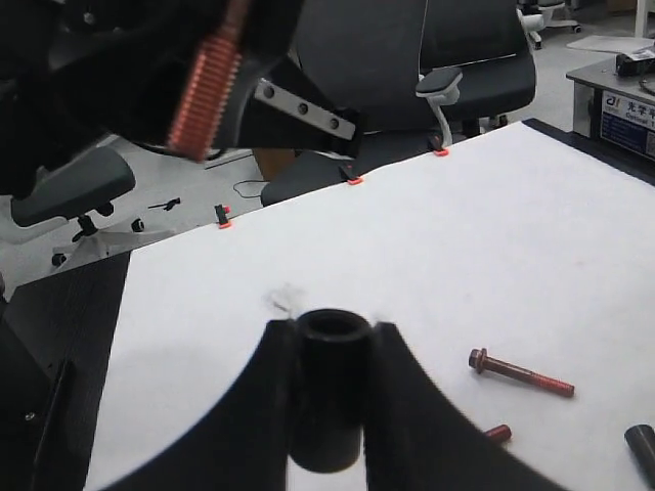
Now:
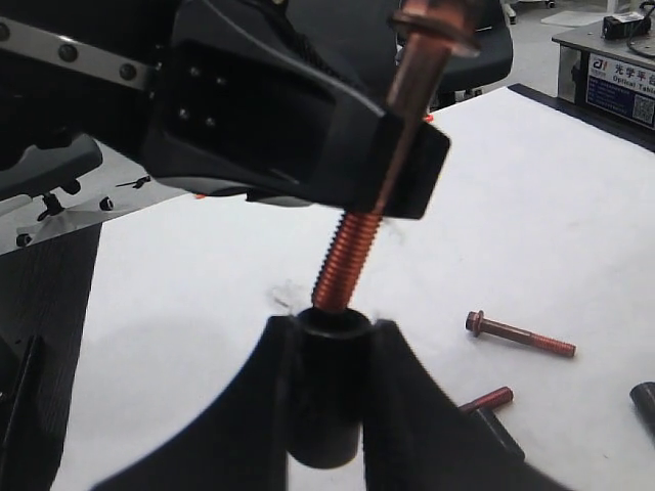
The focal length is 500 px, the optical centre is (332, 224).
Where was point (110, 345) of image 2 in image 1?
[134, 370]
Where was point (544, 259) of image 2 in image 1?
[549, 297]
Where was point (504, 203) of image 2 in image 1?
[512, 239]
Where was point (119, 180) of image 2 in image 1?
[150, 202]
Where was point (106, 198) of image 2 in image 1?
[138, 220]
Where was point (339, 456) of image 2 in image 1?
on the gripper
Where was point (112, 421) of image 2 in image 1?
[133, 445]
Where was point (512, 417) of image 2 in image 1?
hidden
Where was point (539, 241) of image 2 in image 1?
[545, 279]
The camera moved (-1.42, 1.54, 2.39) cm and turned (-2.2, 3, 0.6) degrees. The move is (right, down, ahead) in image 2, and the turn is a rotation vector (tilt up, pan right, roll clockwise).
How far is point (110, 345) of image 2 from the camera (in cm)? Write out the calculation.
Match in image 1: (134, 370)
Lens distortion: small
Without the rotation = (134, 370) rotated by (2.2, -3, -0.6) degrees = (107, 355)
Shift in y = 355 - 345 = 10 px
Pixels from centre = 355 - 224 = 131 px
Depth = (focal length * move down - pixels from centre * move ahead) / shift = (500 * 1.54 - 131 * 2.39) / 10 = (770 - 313.09) / 10 = 456.91 / 10 = 45.7 cm
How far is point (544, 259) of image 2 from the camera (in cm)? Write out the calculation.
Match in image 1: (549, 297)
Lens distortion: small
Without the rotation = (549, 297) rotated by (2.2, -3, -0.6) degrees = (518, 274)
Shift in x = 518 - 544 = -26 px
Pixels from centre = 518 - 332 = 186 px
Depth = (focal length * move right - pixels from centre * move ahead) / shift = (500 * (-1.42) - 186 * 2.39) / (-26) = (-710 - 444.54) / (-26) = -1154.54 / (-26) = 44.4 cm
